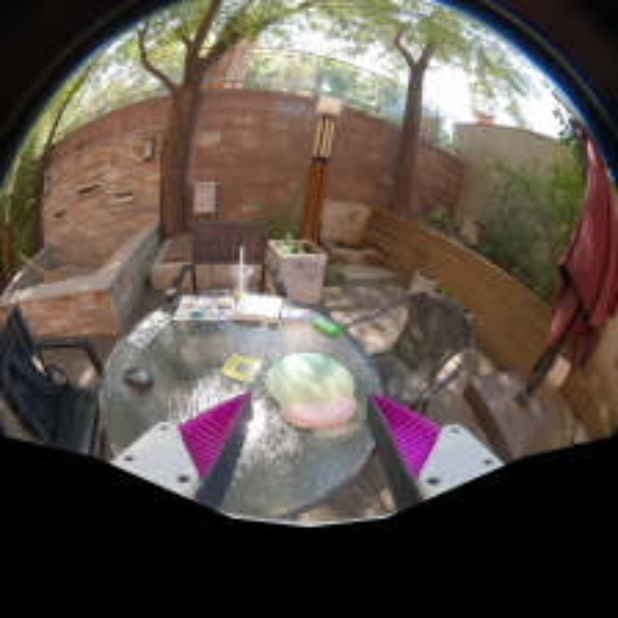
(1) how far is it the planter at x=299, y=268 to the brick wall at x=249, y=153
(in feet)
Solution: 7.1 feet
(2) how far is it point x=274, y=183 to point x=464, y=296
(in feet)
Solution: 9.9 feet
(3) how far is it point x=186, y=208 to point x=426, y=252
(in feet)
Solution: 11.1 feet
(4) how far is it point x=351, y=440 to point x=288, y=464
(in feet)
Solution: 0.5 feet
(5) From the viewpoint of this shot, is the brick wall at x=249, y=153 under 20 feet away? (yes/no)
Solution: yes
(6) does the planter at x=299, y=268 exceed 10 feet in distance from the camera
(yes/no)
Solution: no
